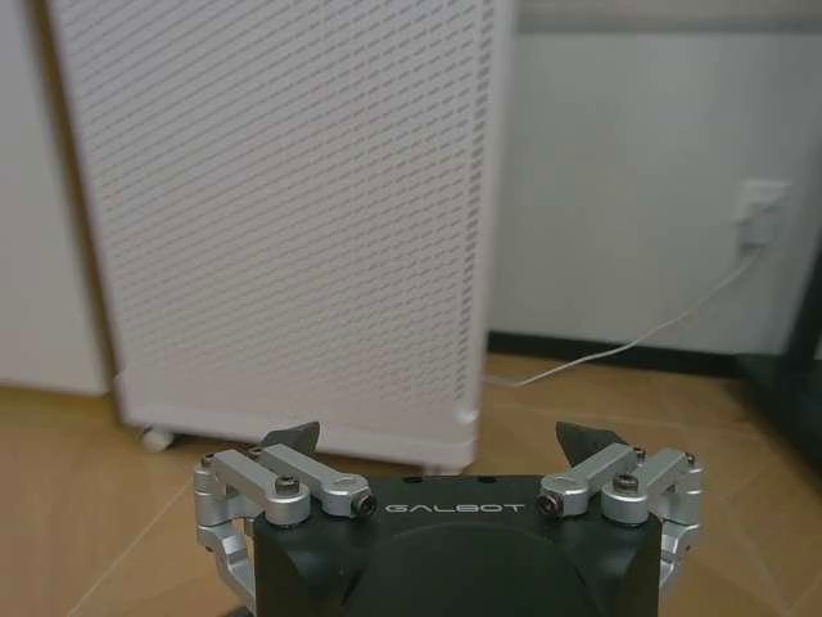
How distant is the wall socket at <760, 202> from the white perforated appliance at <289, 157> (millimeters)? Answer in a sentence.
The wall socket at <760, 202> lies at a distance from the white perforated appliance at <289, 157> of about 909 mm.

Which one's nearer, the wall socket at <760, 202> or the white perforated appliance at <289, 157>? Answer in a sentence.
Measured from the camera, the closer of the wall socket at <760, 202> and the white perforated appliance at <289, 157> is the white perforated appliance.

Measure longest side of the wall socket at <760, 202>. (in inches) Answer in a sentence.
Based on the photo, the length of the wall socket at <760, 202> is estimated at 5 in.

